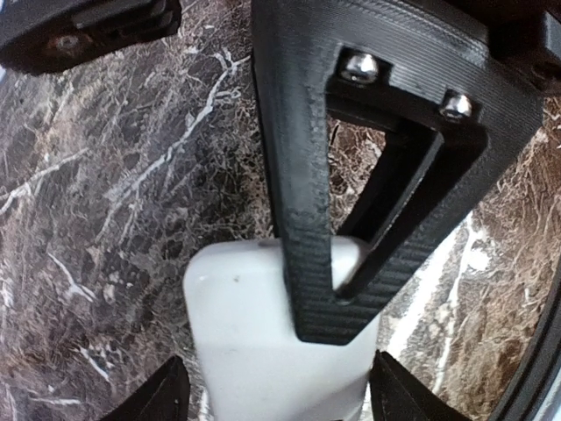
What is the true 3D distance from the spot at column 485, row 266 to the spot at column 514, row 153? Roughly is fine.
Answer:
0.18 m.
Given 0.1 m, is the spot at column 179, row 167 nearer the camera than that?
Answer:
No.
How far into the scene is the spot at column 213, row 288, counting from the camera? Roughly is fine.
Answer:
0.07 m.
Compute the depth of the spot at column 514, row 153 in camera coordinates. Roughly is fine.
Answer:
0.05 m.
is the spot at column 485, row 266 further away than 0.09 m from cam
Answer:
Yes.
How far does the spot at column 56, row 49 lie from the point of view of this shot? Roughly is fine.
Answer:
0.06 m.
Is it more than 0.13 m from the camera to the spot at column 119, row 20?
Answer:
No.
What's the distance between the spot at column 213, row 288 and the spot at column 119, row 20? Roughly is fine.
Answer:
0.08 m.
